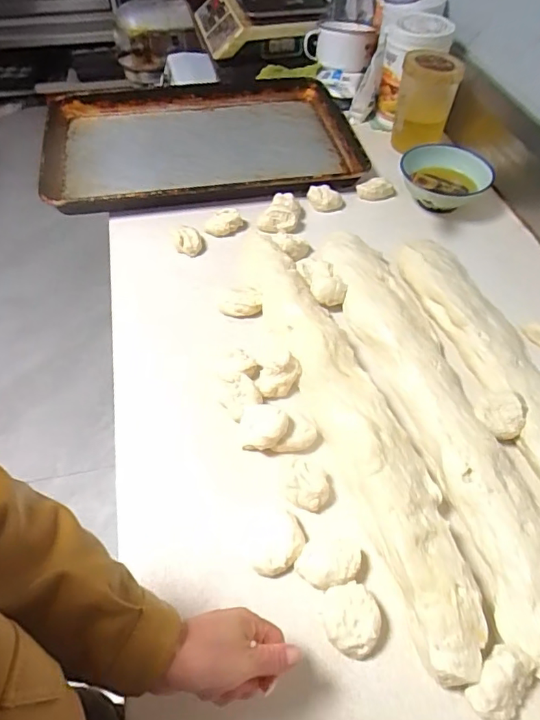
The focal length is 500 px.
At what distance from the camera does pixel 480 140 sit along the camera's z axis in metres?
1.069

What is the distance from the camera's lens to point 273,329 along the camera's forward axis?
726 mm

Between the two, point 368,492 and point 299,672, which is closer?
point 299,672

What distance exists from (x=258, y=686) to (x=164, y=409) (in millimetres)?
436

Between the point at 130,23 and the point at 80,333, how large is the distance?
3.751 ft

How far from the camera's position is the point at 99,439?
159.0 cm

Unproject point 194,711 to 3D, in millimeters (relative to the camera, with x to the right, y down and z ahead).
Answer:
(-69, 319, 451)

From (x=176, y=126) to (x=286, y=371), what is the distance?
2.576 feet

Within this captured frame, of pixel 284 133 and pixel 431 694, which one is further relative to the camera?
pixel 284 133

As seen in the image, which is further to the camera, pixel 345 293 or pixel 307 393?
pixel 345 293

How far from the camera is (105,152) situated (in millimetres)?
1057

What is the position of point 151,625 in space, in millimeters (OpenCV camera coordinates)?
(-84, 188, 352)

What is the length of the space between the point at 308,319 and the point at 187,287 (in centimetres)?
25.8

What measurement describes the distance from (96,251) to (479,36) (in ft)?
4.601

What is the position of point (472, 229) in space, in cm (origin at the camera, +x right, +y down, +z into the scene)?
(35.3, -22.8, 86.6)

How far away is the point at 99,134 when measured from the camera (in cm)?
110.8

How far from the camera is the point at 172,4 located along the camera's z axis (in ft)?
5.820

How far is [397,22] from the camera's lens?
103.2cm

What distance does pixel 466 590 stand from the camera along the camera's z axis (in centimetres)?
47.3

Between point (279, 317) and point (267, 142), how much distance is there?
22.24 inches

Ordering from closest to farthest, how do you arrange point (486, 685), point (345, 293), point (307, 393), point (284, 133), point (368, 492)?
point (486, 685)
point (368, 492)
point (307, 393)
point (345, 293)
point (284, 133)

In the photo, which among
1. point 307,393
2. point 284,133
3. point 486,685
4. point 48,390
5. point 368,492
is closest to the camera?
point 486,685

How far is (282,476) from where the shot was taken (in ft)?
1.871
